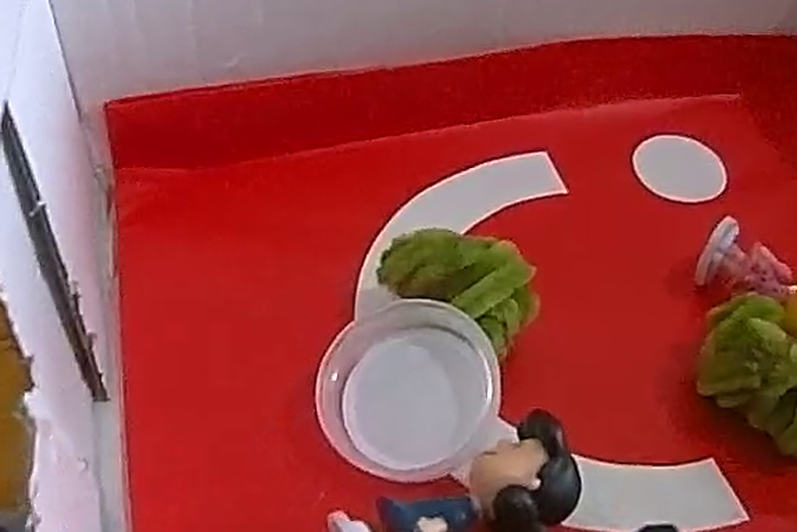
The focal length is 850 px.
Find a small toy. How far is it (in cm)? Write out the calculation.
Location: (485, 279)
Endpoints: (400, 236), (534, 318)
Apparent span = √((534 - 400)² + (318 - 236)²) = 157 px
Real span ≈ 3.8 cm
Depth = focal length · real span / apparent span = 850 · 3.8 / 157 = 20.6 cm
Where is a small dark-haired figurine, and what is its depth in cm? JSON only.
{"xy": [524, 486], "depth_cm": 16.3}
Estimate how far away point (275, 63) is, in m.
0.249
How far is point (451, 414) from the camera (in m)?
0.187
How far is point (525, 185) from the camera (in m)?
0.257
